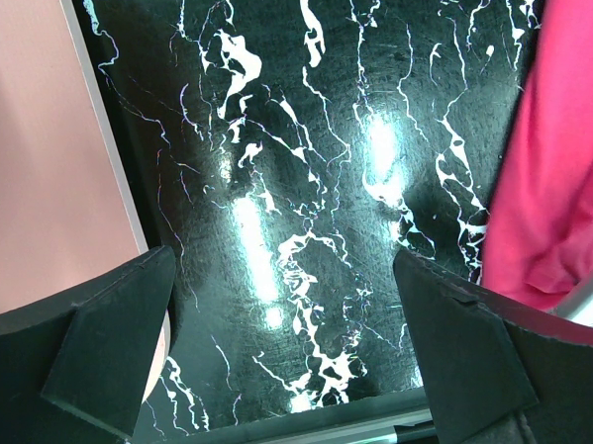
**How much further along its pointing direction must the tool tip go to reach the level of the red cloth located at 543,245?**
It's 3.3 inches.

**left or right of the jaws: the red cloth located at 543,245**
It's right for the red cloth located at 543,245.

